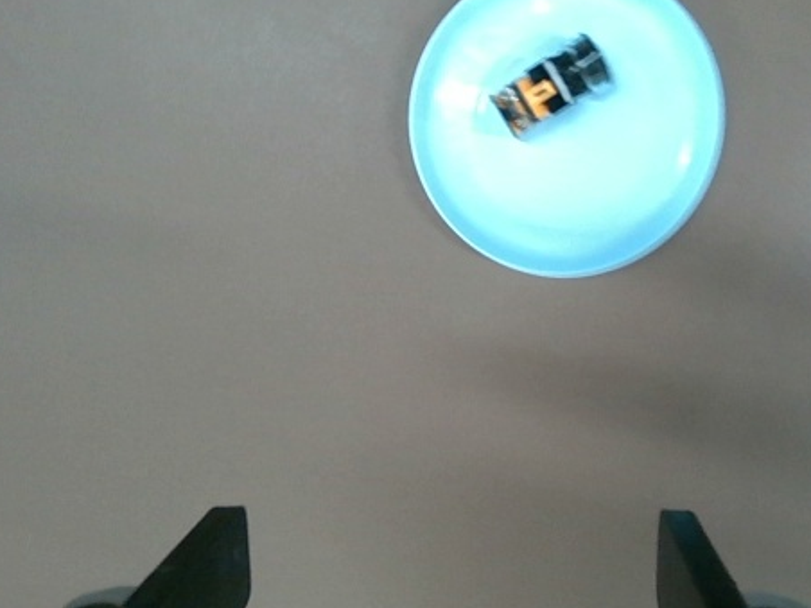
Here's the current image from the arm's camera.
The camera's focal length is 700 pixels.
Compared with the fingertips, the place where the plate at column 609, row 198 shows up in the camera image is higher.
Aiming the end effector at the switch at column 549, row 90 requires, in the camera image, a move up.
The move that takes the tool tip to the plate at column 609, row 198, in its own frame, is 8.0 cm to the right, 9.3 cm up and 28.1 cm forward.
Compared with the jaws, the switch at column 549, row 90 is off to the right.
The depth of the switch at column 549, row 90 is 39.6 cm.
